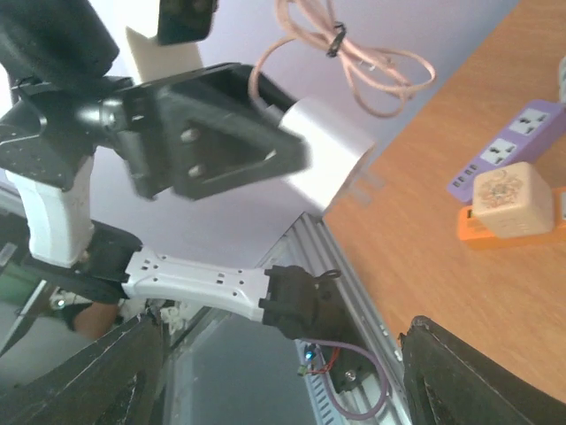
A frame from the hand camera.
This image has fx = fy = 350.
What left-right shift would put the TCP in line with the beige adapter? -> Compared with the fingertips, the beige adapter sits off to the side by 8.8 in to the right.
Give the along-axis distance from the fingertip plane to the beige adapter. -> Along the tool axis, the beige adapter sits beyond the tool tip by 9.2 in.
